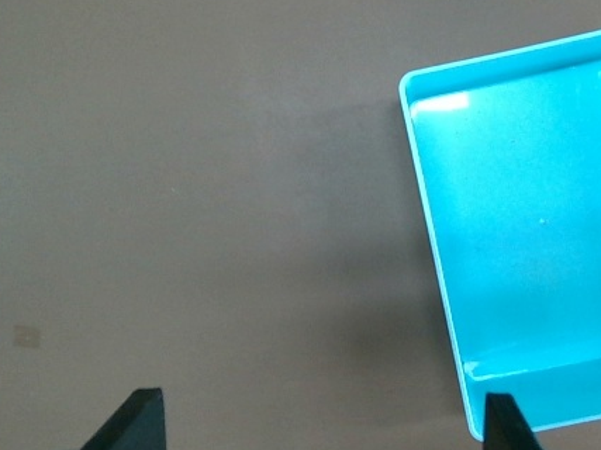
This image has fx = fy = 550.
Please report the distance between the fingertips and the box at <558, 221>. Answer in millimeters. 433 millimeters.
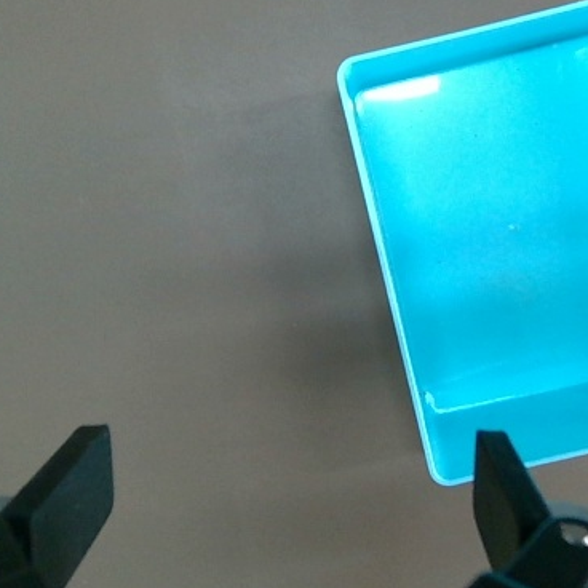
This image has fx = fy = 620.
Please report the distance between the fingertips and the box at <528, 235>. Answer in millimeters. 411 millimeters.
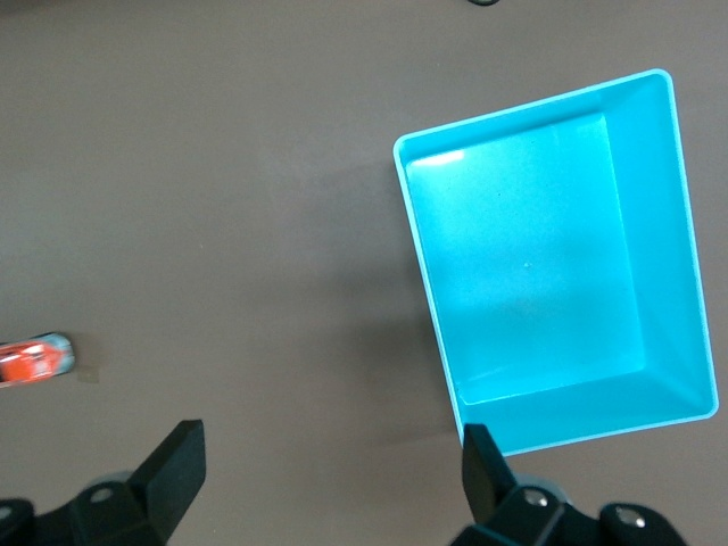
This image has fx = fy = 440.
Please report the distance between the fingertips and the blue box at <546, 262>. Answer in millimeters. 398 millimeters.
